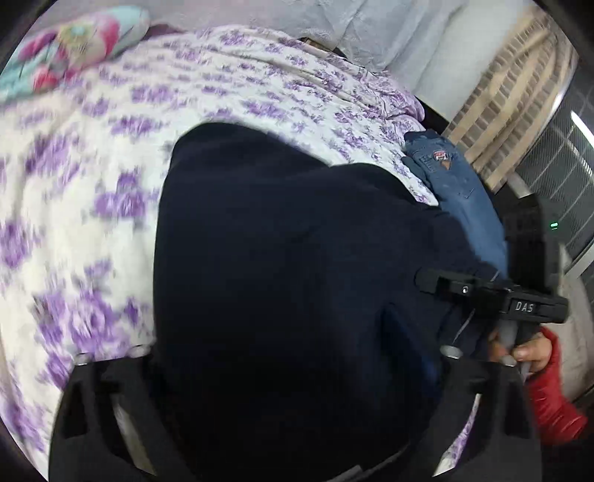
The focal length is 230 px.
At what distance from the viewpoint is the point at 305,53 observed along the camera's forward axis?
47.6 centimetres

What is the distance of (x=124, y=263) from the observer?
9.7cm

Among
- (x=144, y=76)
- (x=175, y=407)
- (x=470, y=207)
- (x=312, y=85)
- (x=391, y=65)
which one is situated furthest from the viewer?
(x=391, y=65)

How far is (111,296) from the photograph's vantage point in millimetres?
84

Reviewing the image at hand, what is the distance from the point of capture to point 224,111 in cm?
22.9

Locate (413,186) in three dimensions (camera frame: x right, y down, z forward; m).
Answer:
(0.205, -0.098, 0.349)

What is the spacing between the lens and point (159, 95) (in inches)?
7.99

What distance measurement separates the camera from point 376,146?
389 millimetres

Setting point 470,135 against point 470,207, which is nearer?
point 470,207

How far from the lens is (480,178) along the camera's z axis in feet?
1.945

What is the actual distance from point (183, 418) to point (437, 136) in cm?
64.6

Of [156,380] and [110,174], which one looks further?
[110,174]

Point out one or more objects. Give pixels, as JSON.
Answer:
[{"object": "pants", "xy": [281, 296]}, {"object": "bedspread", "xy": [85, 178]}]

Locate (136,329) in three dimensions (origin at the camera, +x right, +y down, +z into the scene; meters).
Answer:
(-0.074, 0.040, 0.083)

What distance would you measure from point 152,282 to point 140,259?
0.61 inches

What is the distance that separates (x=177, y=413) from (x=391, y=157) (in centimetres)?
46.8

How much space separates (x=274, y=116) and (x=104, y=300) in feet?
0.921

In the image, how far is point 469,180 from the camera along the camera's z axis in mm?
380
